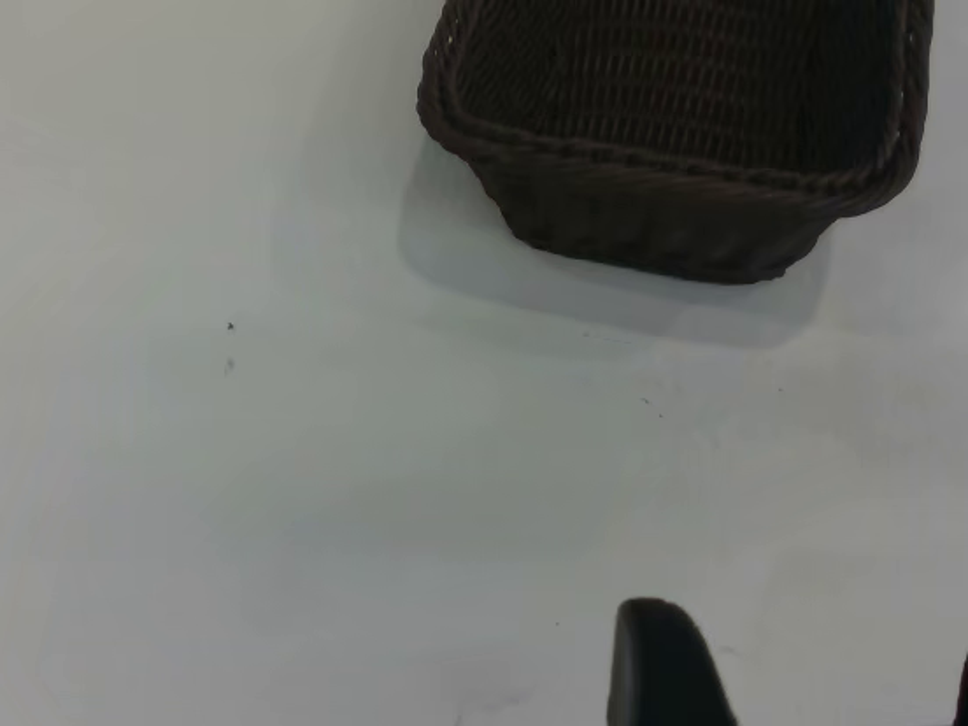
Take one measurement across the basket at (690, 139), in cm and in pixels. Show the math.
Physical size ≈ 18.3 cm
Opposite edges: (439, 141), (919, 141)
Size in the image = 919 - 439 = 480 px
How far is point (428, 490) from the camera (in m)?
0.47
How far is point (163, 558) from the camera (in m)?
0.46
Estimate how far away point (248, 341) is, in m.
0.51
